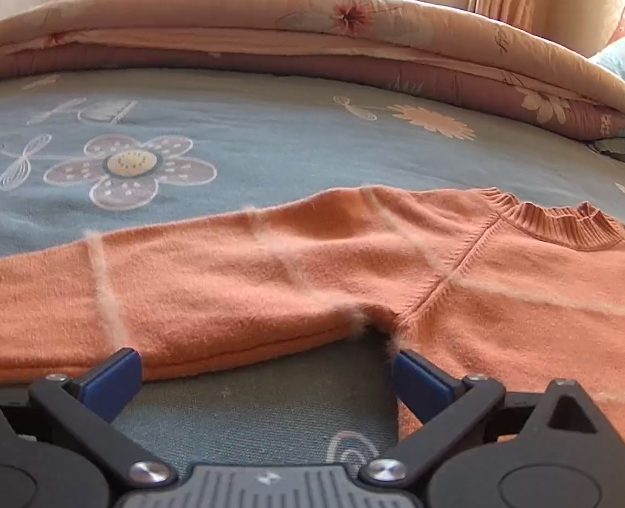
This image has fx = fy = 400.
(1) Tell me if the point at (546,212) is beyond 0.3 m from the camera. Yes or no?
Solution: yes
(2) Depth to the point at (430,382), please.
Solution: around 0.117 m
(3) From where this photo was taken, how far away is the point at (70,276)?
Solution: around 0.219 m
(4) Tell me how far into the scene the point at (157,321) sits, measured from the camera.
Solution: around 0.200 m
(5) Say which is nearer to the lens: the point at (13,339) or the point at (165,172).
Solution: the point at (13,339)
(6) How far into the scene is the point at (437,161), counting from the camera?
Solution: around 0.475 m
